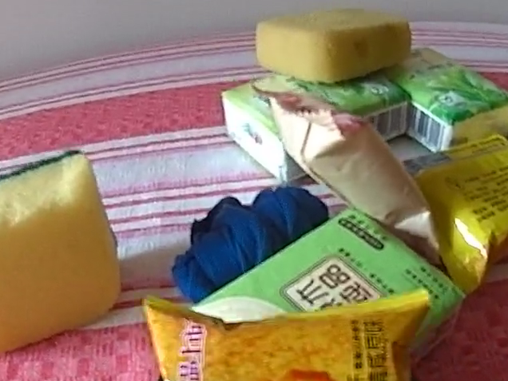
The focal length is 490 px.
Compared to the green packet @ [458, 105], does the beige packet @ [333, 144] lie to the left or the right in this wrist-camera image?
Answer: Left.
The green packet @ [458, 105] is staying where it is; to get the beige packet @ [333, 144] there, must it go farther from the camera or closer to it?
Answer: Farther.
